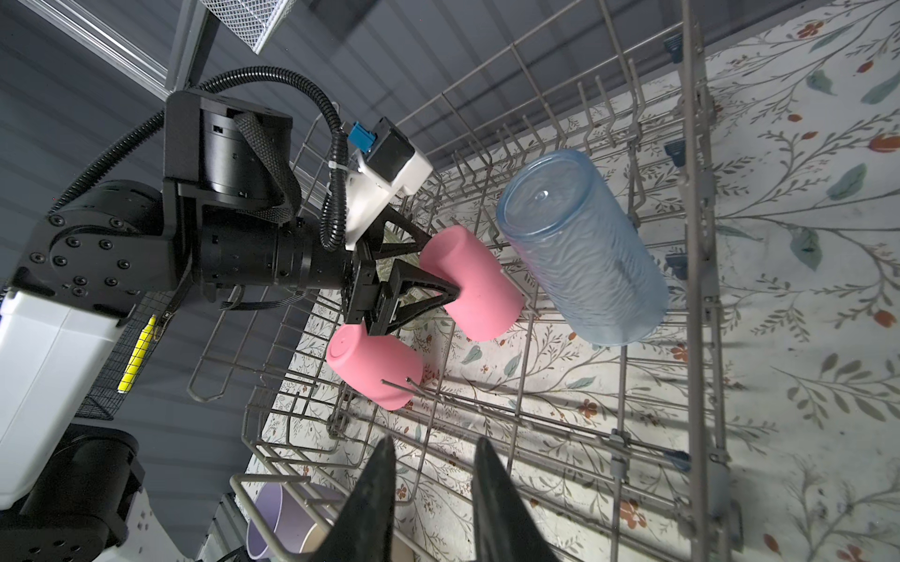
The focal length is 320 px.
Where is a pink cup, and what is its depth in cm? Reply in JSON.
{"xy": [457, 258], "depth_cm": 29.6}
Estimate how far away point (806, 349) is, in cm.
21.8
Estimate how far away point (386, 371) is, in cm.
37.0
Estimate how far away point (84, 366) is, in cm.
21.9
